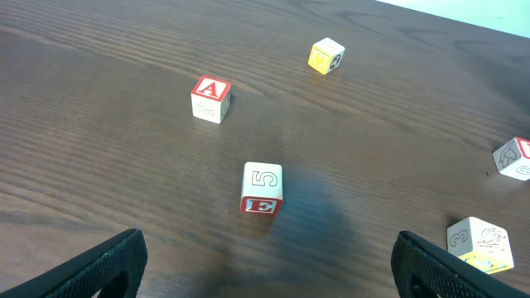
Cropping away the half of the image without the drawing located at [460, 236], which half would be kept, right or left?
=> Right.
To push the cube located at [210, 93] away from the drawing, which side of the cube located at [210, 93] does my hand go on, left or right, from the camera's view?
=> Right.
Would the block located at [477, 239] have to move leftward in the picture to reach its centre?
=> Yes.
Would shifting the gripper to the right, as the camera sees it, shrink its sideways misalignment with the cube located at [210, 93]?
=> No.
